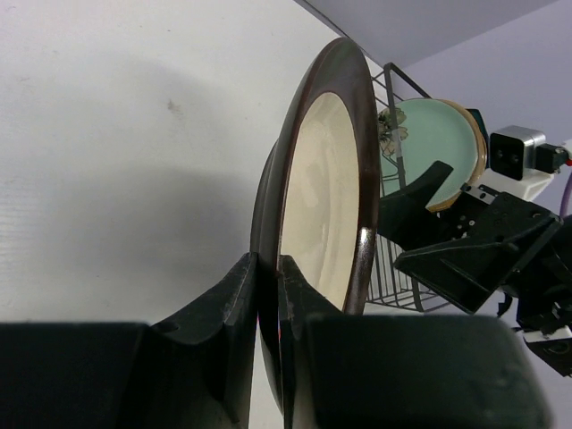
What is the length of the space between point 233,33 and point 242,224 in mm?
255

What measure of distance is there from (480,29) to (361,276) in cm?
77.0

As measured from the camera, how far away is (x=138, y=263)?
1.036 ft

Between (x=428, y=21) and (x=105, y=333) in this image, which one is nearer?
(x=105, y=333)

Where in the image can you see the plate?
(326, 189)

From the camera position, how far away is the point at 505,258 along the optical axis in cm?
27.0

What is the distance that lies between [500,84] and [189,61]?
2.296 feet

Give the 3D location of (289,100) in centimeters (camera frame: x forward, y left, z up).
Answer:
(52.7, -1.0, 18.1)

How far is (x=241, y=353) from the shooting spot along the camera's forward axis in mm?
94

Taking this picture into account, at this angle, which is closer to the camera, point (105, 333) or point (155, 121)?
point (105, 333)

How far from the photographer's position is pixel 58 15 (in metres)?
0.295

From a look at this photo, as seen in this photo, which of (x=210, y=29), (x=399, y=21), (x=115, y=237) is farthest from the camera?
(x=399, y=21)

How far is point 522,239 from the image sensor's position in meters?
0.268

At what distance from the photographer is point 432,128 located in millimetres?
611

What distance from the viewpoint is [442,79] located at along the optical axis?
84.0 centimetres

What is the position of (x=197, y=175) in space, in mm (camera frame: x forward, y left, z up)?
(379, 92, 48)

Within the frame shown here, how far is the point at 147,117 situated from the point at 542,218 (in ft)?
1.165

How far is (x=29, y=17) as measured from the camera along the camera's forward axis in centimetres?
27.8
